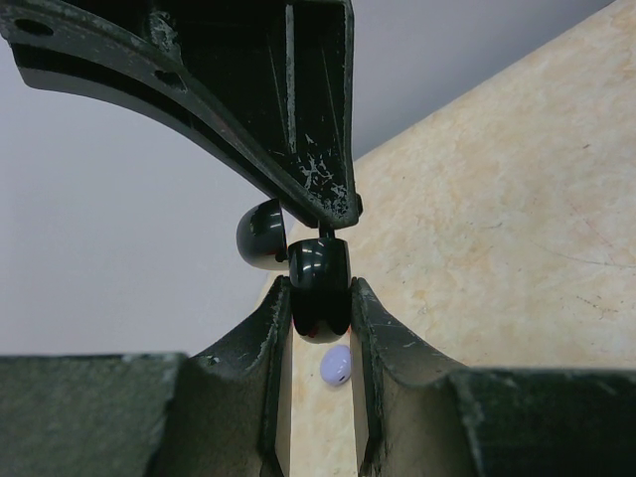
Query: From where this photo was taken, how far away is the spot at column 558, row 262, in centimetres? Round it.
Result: 35 centimetres
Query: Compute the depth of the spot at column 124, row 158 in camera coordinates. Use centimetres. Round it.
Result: 71 centimetres
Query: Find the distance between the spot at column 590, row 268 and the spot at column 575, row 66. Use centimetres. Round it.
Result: 33 centimetres
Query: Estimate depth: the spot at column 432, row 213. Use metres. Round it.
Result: 0.54 metres
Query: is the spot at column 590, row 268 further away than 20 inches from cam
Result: No
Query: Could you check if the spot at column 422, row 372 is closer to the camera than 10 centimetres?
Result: Yes
